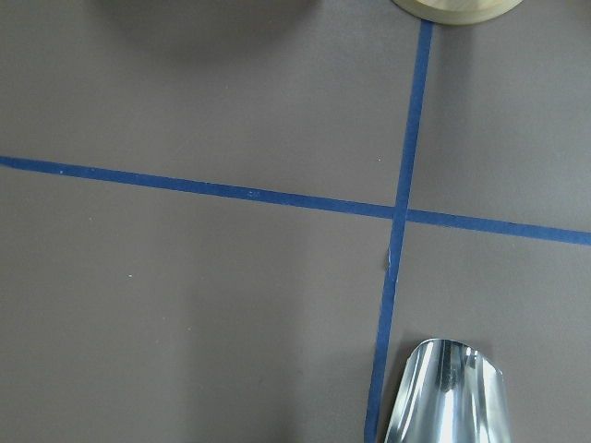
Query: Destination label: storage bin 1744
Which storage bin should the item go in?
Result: The item should go in storage bin 1744.
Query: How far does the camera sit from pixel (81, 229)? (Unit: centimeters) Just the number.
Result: 36.2
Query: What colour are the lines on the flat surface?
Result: Blue
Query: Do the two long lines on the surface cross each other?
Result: Yes, they cross
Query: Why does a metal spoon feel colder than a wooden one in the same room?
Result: Metal conducts heat away from your hand faster than wood does.
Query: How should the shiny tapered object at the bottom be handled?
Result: Gently, to avoid scratching or denting it
